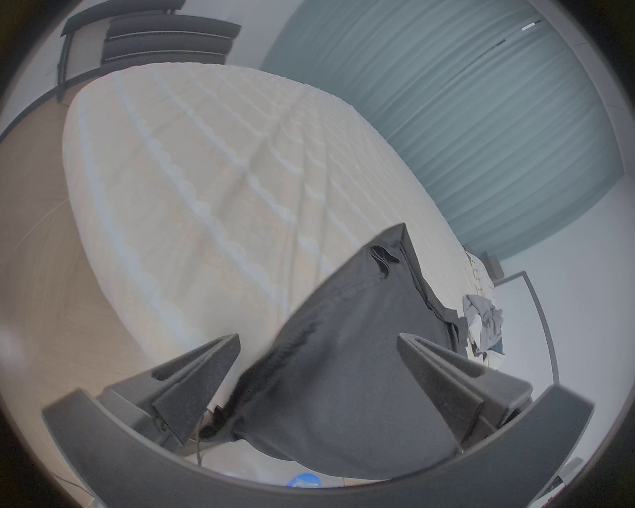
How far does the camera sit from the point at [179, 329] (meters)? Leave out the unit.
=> 0.099
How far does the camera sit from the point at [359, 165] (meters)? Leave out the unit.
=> 0.412
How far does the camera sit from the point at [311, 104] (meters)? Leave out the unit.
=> 0.455
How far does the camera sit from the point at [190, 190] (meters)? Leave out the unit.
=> 0.138
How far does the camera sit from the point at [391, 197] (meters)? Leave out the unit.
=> 0.457
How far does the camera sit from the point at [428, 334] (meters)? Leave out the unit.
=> 0.278
